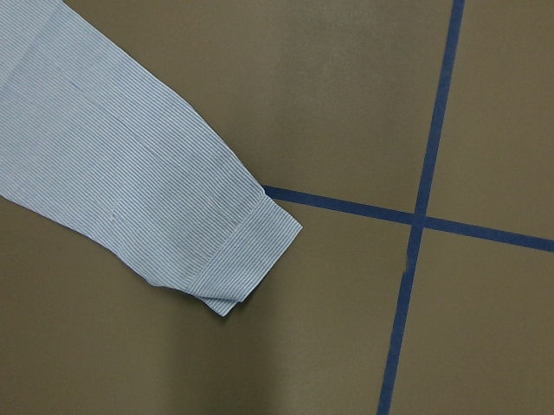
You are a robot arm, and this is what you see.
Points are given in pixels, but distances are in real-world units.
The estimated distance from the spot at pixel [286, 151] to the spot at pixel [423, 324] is 7 inches.
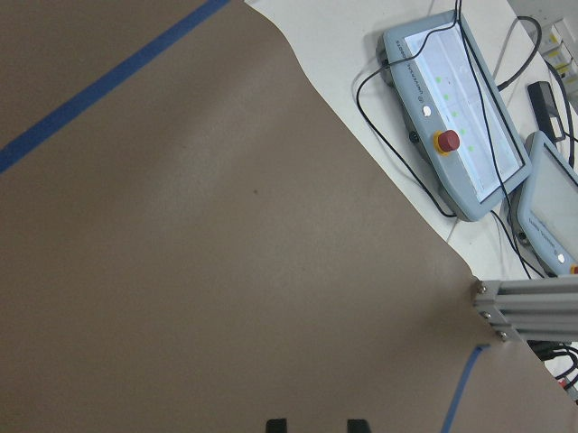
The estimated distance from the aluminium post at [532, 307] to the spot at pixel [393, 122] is 12 inches.
